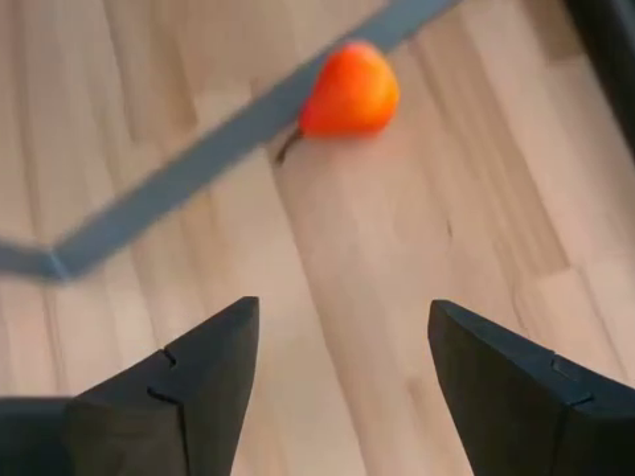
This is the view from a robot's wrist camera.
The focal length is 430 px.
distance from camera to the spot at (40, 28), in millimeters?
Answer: 170 millimeters.
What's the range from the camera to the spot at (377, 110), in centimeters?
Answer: 14.1 centimeters.
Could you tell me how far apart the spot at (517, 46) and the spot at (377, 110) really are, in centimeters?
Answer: 7.5 centimeters.
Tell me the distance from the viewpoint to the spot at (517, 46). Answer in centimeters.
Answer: 17.0 centimeters.
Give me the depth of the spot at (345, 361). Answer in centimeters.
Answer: 14.8 centimeters.
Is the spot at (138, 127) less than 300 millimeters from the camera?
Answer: Yes.
